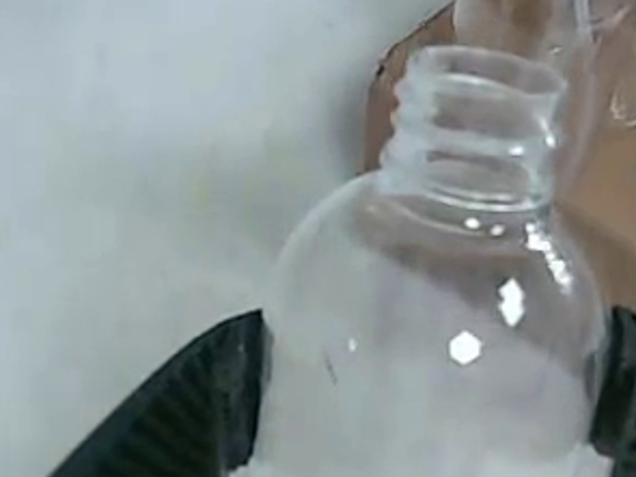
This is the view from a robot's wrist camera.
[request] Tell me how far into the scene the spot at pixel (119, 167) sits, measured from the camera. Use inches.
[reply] Looks like 11.4 inches.
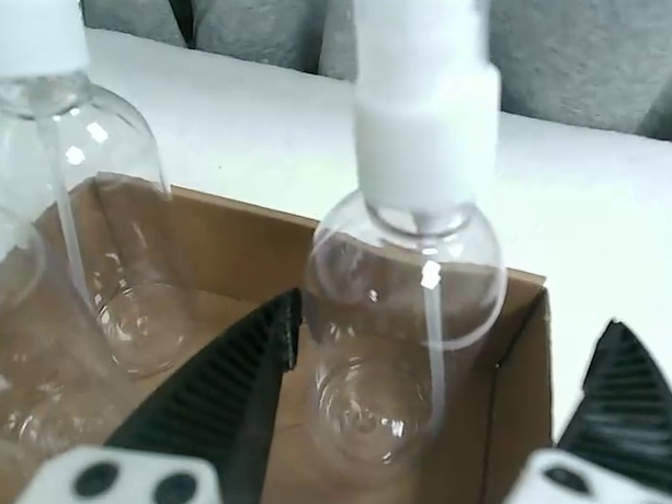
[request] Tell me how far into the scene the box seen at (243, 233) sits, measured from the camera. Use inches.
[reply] Looks like 6.5 inches.
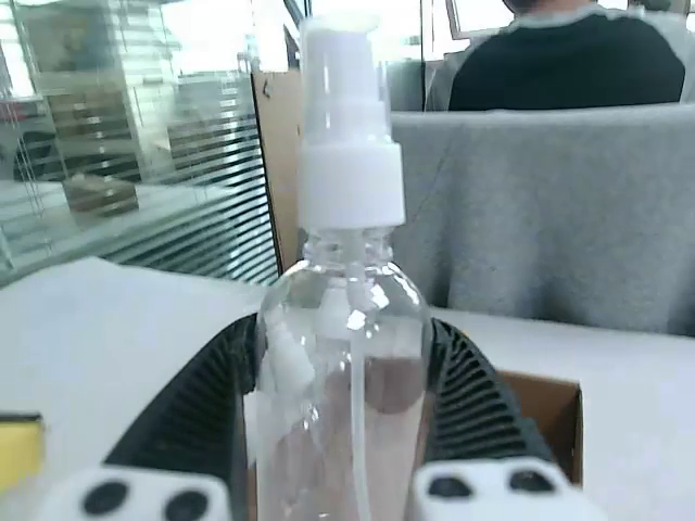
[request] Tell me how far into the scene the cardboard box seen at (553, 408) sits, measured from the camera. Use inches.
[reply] Looks like 11.6 inches.
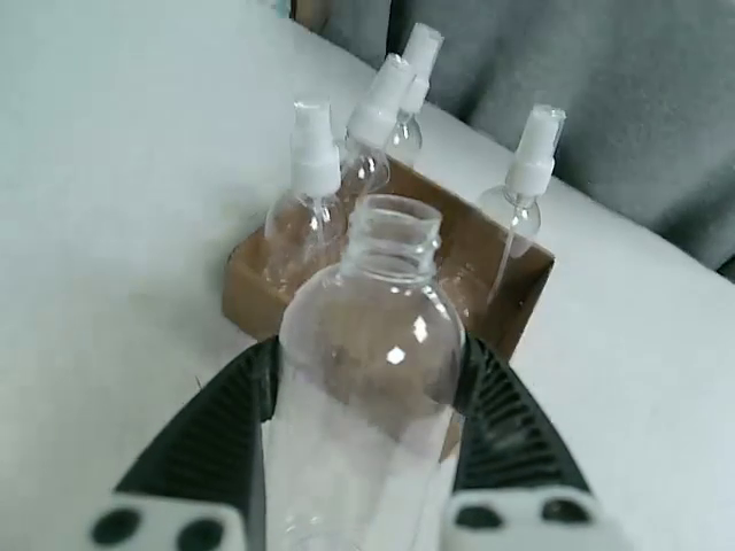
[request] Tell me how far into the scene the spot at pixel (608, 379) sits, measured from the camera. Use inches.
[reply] Looks like 13.5 inches.
